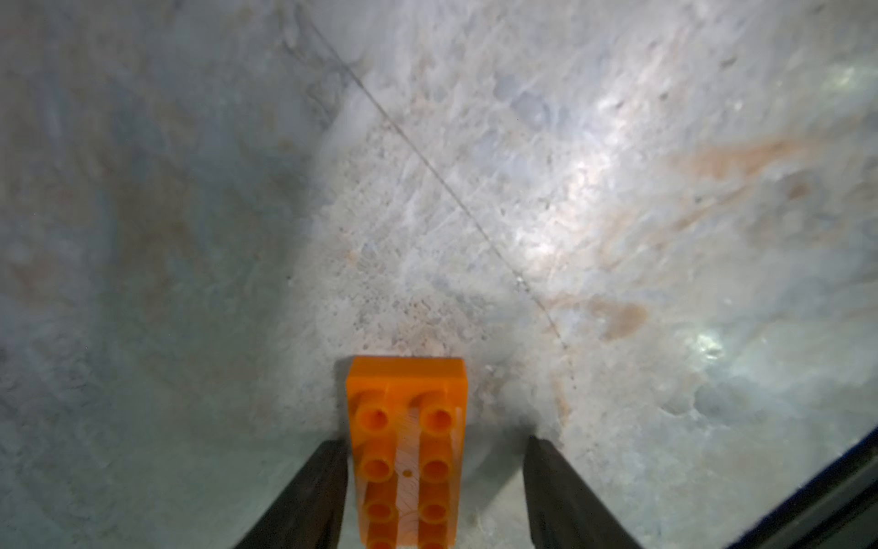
sideways move needed to align with the long orange brick at (406, 452)?
Left: 7 mm.

What's the camera depth reading for the long orange brick at (406, 452)?
85 mm.

Quick one: in the hand's frame, is the long orange brick at (406, 452) up or down from the tool line, and how far?
Up: 10 mm.

